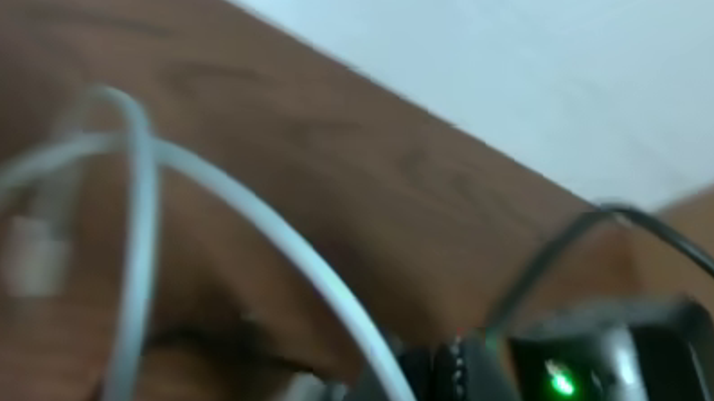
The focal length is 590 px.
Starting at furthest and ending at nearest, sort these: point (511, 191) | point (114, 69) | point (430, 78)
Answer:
point (511, 191), point (430, 78), point (114, 69)

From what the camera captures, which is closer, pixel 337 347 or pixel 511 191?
pixel 337 347

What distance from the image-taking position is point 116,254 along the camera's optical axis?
0.358 m

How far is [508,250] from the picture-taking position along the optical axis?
2.174 feet

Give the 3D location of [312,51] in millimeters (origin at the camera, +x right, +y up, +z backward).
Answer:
(-40, 141, -551)

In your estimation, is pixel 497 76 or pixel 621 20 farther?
pixel 497 76

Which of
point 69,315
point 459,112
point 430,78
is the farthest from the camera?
point 459,112

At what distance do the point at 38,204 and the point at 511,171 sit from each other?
21.66 inches

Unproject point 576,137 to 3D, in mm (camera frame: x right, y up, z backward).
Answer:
(285, 81, -725)

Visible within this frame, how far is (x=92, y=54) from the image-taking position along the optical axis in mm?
394

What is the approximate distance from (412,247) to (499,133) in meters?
0.242

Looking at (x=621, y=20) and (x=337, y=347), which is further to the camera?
(x=621, y=20)

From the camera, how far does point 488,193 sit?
0.680m

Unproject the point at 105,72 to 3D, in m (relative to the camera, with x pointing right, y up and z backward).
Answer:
(-0.161, 0.083, -0.396)

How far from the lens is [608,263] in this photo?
853mm

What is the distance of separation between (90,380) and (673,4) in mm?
561

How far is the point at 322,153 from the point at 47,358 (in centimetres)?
25.8

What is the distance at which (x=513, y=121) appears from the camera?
68.7 cm

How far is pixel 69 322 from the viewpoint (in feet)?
1.076

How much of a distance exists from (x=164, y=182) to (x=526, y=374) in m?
0.281

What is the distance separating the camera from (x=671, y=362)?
172 mm

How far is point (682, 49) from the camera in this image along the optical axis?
580 millimetres

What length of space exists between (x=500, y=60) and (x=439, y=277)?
0.233 meters
